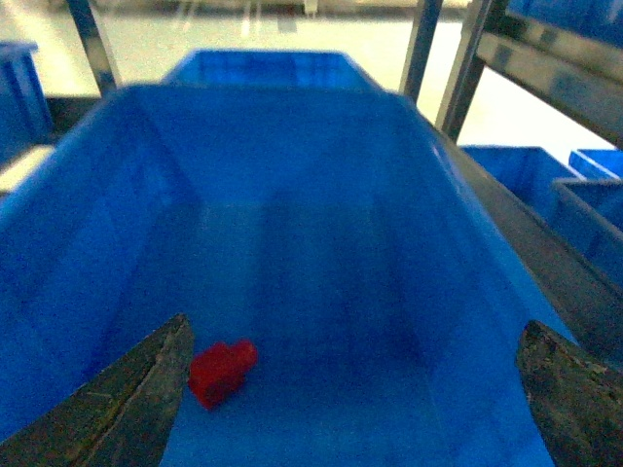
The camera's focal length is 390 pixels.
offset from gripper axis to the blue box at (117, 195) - left 21 cm, down 9 cm
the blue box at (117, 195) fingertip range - 37 cm
